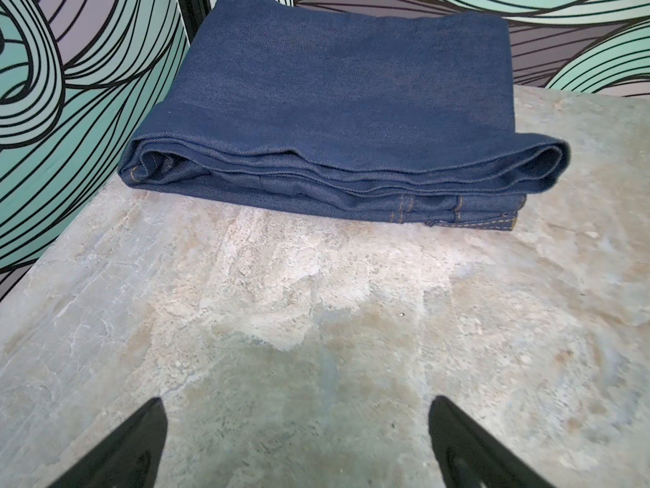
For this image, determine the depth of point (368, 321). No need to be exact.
17 cm
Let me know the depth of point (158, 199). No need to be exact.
22 cm
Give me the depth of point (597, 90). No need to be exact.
37 cm
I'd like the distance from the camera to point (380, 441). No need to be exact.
14 cm
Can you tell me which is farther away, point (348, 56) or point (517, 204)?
Point (348, 56)
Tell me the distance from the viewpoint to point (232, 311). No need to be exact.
17 cm
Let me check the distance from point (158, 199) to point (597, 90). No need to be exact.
51 cm
